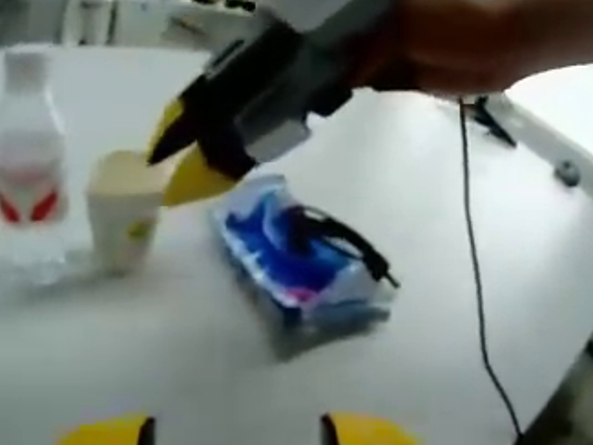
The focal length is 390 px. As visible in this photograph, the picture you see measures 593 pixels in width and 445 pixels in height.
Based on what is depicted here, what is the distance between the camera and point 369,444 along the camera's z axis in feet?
0.29

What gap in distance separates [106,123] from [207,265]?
0.32 m

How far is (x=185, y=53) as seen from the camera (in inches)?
40.33

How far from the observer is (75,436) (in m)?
0.08

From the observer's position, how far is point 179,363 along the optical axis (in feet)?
0.79

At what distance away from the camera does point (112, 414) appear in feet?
0.63

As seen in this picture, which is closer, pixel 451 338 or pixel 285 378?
pixel 285 378

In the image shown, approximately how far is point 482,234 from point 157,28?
338.4cm

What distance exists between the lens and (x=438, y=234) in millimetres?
529

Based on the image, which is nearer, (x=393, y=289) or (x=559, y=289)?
(x=393, y=289)

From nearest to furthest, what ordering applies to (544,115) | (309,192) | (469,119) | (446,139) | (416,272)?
(416,272), (309,192), (446,139), (469,119), (544,115)

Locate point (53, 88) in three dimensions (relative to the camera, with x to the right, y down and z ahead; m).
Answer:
(-0.434, -0.258, 0.580)

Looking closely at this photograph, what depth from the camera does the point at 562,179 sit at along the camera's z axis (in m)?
1.46

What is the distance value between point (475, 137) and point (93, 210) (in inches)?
53.80

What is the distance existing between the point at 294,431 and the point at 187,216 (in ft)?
0.78

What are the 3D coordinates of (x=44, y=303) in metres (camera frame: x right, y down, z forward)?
(-0.184, 0.058, 0.236)

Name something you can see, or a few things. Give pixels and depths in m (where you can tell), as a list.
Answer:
- blue packet (292, 250): 0.343 m
- cream paper cup (123, 206): 0.249 m
- black cable (471, 232)
- clear water bottle (28, 165)

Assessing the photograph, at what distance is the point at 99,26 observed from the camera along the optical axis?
230.3 cm
